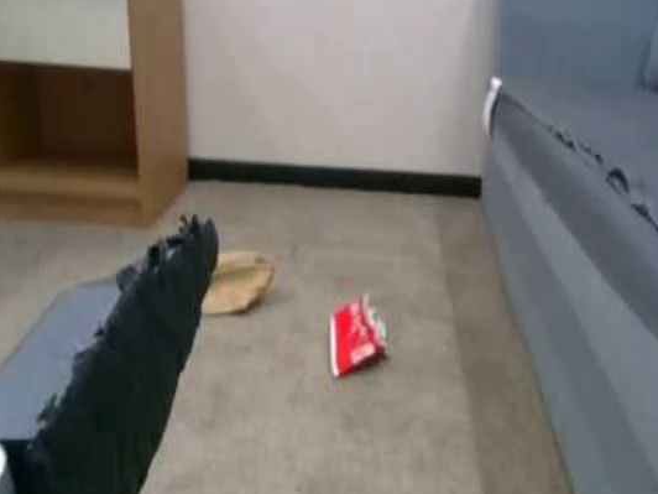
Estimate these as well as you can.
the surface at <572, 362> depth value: 707 mm.
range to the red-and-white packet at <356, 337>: 1019 mm.
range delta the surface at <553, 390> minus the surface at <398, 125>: -872 mm.
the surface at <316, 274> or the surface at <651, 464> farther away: The surface at <316, 274>.
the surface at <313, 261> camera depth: 1319 mm.
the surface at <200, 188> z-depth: 1681 mm.
